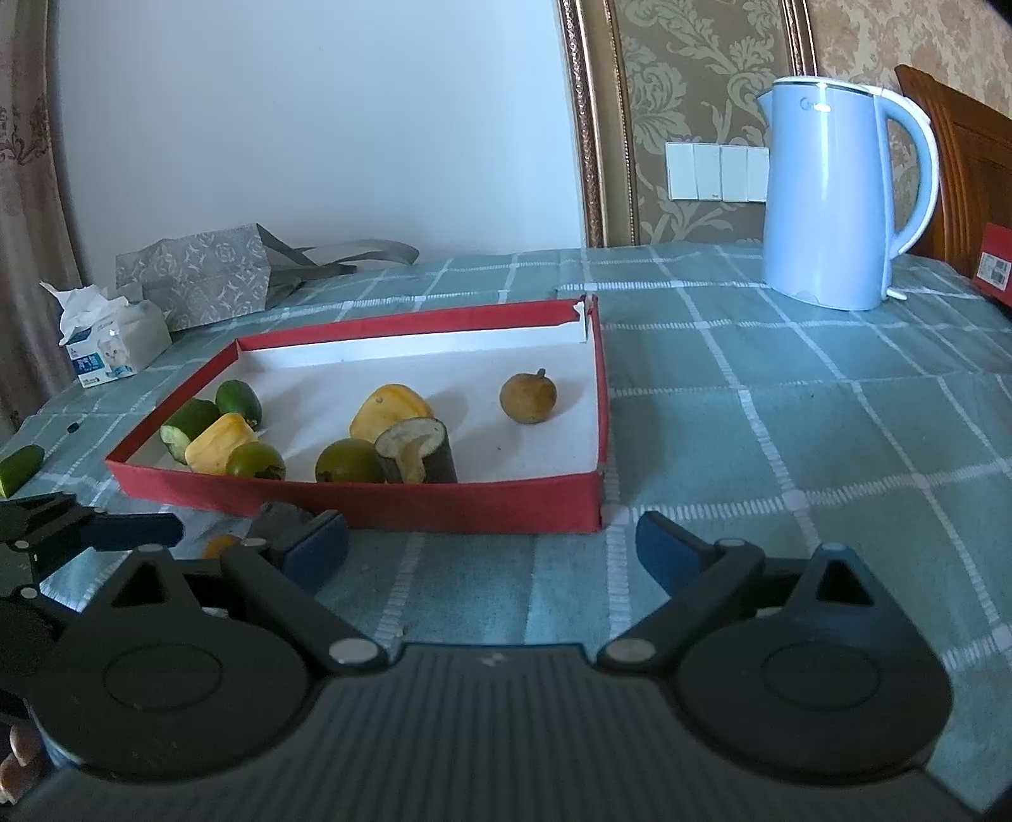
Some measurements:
Imagine looking back at the camera from the far side of the scene. Would the pale blue kettle be on your left or right compared to the brown fruit located at <527, 398>?
A: left
B: right
A
Which vertical edge of the frame is the closest one to the tissue box located at <115, 344>, right or left?
A: left
B: right
A
Pulling the pale blue kettle toward the side edge of the photo it's farthest from: right or left?
A: right
B: left
B
